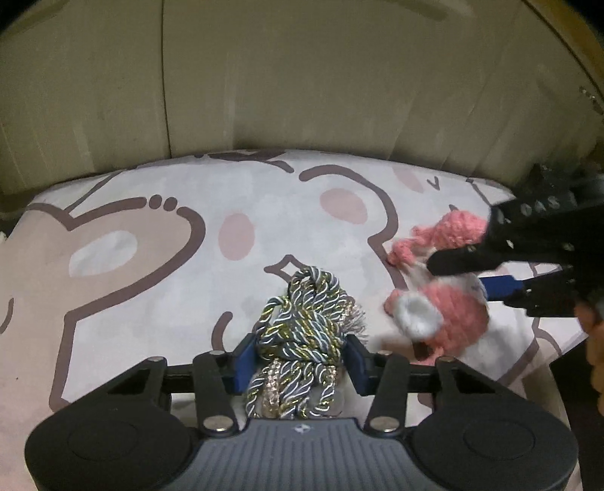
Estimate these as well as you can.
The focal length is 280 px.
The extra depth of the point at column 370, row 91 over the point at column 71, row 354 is 0.103m.
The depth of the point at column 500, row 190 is 0.362m.
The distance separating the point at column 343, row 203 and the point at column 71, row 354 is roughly 0.257m.
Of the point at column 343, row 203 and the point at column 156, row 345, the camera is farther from the point at column 343, row 203.
